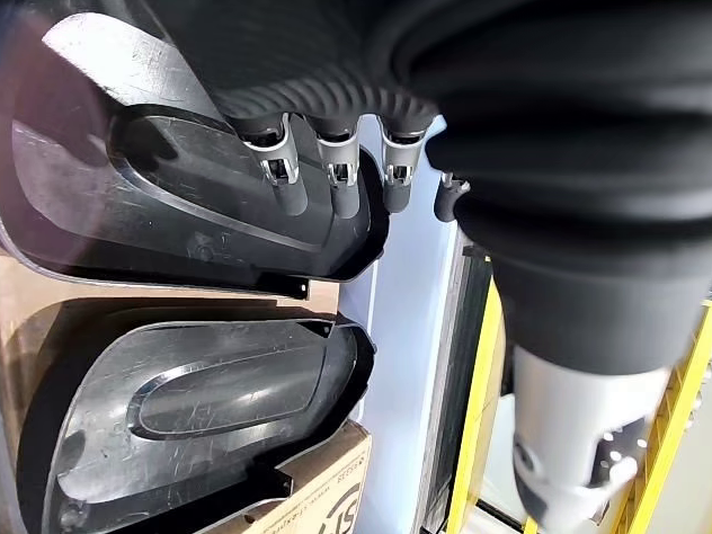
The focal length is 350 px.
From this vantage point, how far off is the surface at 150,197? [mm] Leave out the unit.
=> 254
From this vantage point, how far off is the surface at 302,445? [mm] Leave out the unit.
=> 388
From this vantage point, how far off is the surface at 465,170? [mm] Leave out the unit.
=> 65
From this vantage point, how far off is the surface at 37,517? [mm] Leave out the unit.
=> 192
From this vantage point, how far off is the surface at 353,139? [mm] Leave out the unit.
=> 146
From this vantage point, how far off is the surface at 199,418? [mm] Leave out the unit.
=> 306
